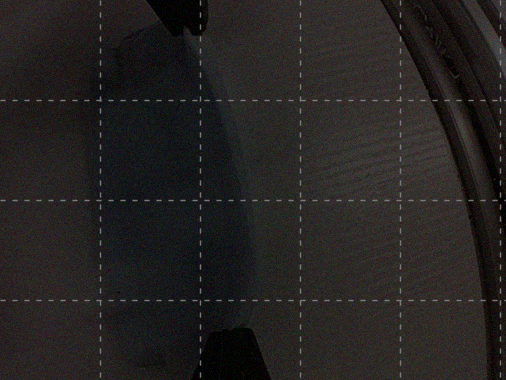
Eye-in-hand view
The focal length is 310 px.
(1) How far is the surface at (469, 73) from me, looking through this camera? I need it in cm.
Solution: 10.5 cm
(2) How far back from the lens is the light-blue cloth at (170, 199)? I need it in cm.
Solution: 11.3 cm
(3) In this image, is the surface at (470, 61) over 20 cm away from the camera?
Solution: no
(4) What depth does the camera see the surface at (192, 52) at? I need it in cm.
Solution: 11.8 cm
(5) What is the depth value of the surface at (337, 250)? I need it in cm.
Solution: 10.6 cm
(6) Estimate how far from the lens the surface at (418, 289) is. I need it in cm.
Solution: 10.0 cm
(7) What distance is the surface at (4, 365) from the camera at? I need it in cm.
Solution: 12.0 cm
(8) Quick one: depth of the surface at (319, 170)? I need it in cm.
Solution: 11.0 cm
